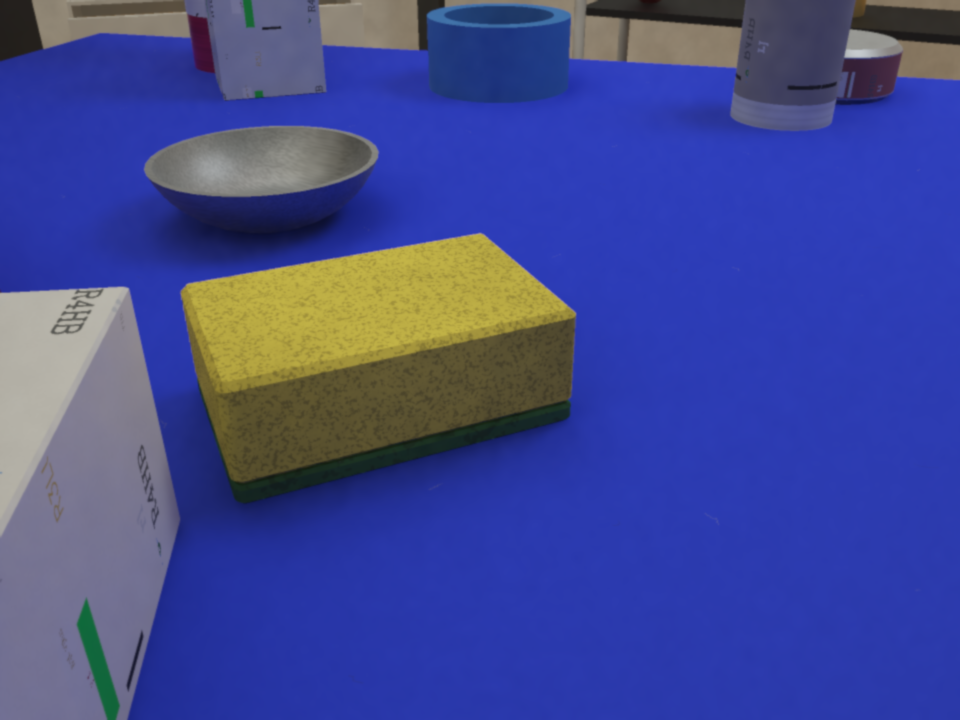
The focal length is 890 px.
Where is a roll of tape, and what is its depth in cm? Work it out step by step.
Pixel: (498, 52)
Edges: (428, 53), (569, 53)
Size in pixels = 569 − 428 = 141 px
Real size ≈ 9.6 cm
Distance = focal length × real size ÷ size in pixels = 890 × 9.6 ÷ 141 = 60.6 cm
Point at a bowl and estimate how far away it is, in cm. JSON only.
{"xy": [263, 172], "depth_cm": 44.6}
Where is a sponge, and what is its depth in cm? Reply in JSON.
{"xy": [374, 361], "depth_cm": 23.2}
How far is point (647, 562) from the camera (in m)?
0.22
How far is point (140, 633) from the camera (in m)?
0.19
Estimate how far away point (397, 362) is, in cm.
23.5
